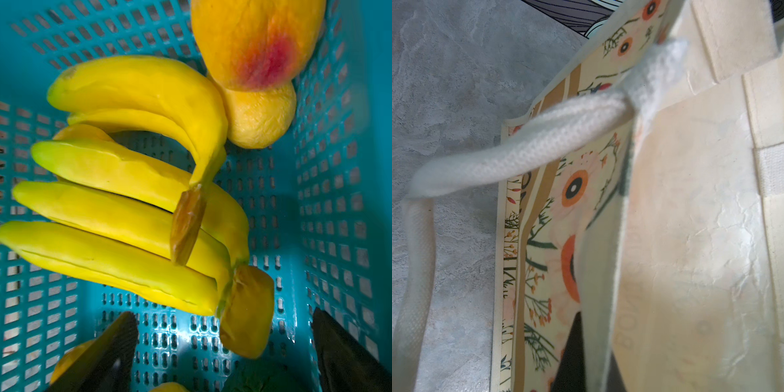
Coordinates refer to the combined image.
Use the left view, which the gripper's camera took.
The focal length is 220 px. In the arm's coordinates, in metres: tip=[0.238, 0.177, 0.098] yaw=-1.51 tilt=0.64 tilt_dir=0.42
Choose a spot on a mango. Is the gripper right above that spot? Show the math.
Mango: pixel (253, 40)
Going straight down, the gripper lands at: (226, 312)
Offset right in the image ≈ 0.019 m
Offset up in the image ≈ 0.111 m
Image right, in the arm's axes = (cos(yaw), sin(yaw)) = (cos(-1.51), sin(-1.51)) = (0.061, -0.998)
Image up, in the arm's axes = (-sin(yaw), cos(yaw)) = (0.998, 0.061)
Move = offset right × image right + offset up × image up = 0.019 × (0.061, -0.998) + 0.111 × (0.998, 0.061) = (0.112, -0.012) m
Target = tip + move = (0.238, 0.177) + (0.112, -0.012) = (0.350, 0.165) m
Length of the move = √(0.112² + (-0.012)²) = 0.113 m
Lined up (within 0.02 m)? 0.113 ≥ 0.02, so no
